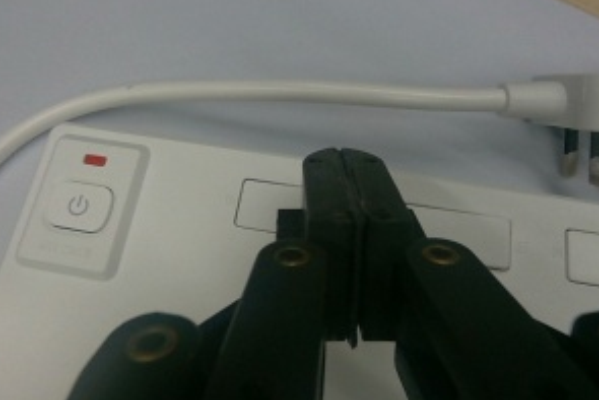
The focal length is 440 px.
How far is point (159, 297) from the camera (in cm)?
11.6
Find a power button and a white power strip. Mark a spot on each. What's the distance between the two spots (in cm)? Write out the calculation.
Power button: pixel (80, 202), depth: about 12.3 cm
White power strip: pixel (149, 218), depth: about 12.3 cm
Gap across the image: about 2.0 cm
Depth gap = 12.3 - 12.3 = 0.0 cm
Straight-line distance = sqrt(gap across the image^2 + depth gap^2) = sqrt(2.0^2 + 0.0^2) = 2.0 cm
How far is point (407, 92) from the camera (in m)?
0.131
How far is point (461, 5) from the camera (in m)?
0.173
